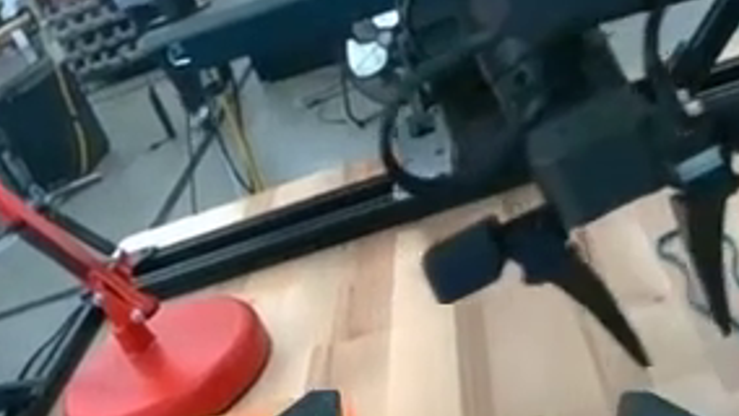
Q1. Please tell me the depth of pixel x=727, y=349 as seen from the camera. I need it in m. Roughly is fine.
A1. 0.41

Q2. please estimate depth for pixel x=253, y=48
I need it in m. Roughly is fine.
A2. 1.04

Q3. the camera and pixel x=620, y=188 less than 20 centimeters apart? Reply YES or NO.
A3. NO.

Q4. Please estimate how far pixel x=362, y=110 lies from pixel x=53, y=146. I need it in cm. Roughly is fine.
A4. 153

